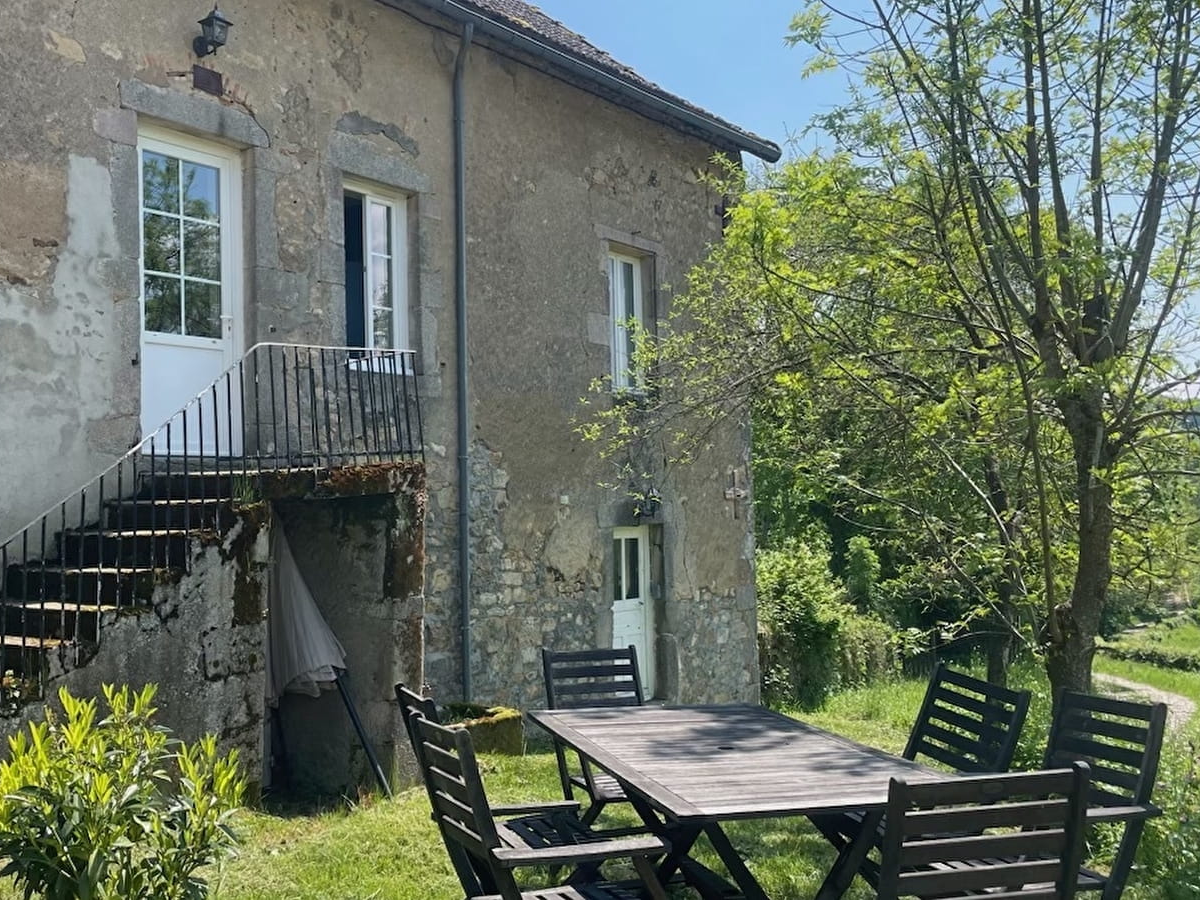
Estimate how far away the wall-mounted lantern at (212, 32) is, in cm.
685.2
